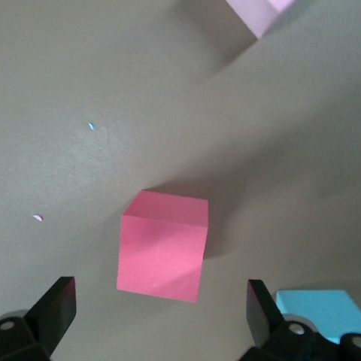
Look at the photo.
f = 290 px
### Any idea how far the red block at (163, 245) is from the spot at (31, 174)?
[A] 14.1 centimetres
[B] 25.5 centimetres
A

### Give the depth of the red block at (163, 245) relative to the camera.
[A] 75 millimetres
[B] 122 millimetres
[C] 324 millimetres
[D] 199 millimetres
D

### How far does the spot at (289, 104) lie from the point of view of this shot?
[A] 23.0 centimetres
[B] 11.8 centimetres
A

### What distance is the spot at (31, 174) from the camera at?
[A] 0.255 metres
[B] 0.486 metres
A

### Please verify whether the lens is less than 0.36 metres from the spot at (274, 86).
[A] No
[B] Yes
B

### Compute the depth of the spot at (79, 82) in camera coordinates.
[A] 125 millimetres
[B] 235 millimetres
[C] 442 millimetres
B

